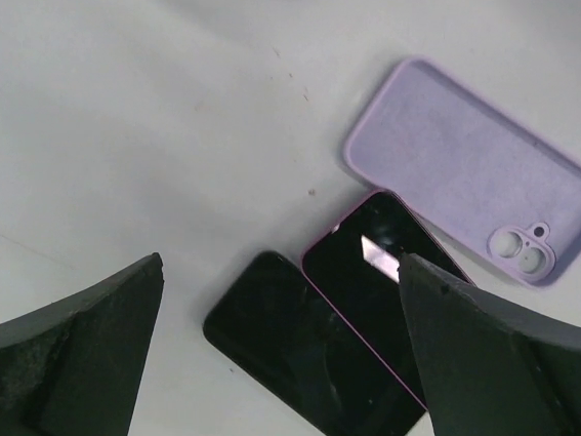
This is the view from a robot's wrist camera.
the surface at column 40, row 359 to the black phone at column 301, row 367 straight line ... 19.4 cm
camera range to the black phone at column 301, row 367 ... 25.0 cm
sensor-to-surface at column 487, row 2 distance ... 22.8 cm
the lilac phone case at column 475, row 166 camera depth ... 23.8 cm
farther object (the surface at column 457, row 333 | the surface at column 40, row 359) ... The surface at column 457, row 333
